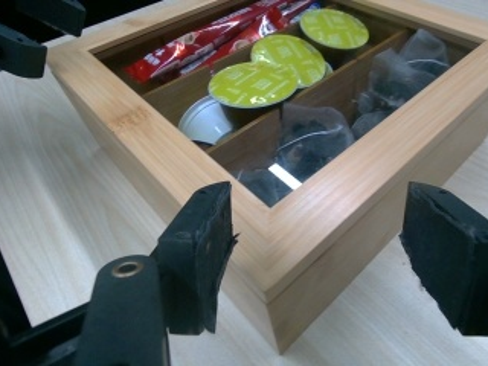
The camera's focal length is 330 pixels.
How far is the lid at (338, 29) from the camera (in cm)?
25.1
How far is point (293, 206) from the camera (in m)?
0.129
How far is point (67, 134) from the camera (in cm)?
29.7
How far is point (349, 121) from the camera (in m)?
0.253
